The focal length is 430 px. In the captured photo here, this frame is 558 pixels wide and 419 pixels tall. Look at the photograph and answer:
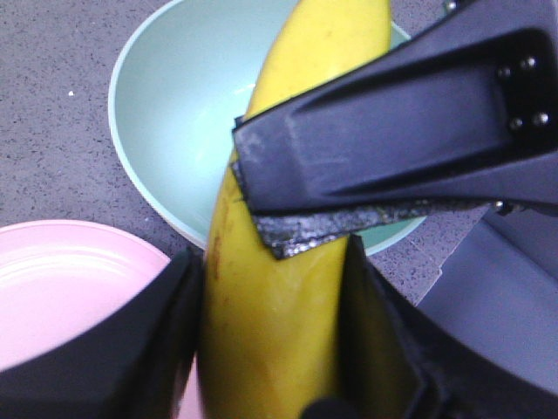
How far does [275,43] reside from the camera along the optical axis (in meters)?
0.114

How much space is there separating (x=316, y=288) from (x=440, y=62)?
0.059 metres

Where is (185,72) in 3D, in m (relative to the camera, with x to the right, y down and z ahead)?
(-0.064, -0.080, 0.293)

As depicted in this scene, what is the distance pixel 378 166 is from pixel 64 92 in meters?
0.312

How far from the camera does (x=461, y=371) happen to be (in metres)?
0.071

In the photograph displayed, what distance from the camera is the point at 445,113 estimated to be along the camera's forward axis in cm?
9.2

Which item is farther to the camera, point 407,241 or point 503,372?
point 407,241

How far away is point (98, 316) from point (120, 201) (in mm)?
79

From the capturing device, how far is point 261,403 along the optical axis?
104mm

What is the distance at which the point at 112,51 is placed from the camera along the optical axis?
35.7 cm

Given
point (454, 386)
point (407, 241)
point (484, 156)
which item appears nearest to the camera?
point (454, 386)

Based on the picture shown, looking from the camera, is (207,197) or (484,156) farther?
(207,197)

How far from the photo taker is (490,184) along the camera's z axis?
8.9 centimetres

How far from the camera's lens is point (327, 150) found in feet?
0.307

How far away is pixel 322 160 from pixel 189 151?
21.8cm

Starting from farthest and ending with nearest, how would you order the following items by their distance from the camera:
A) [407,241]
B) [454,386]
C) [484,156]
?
[407,241] > [484,156] > [454,386]

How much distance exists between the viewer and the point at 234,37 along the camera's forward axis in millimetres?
305

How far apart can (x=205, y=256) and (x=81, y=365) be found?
0.054 m

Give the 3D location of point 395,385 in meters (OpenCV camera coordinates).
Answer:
(0.021, 0.036, 0.079)

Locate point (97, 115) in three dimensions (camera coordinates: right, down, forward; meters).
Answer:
(-0.139, -0.057, 0.327)

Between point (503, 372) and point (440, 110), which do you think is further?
point (440, 110)

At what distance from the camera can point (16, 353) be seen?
24.4 cm

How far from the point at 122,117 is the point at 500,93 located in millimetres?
187
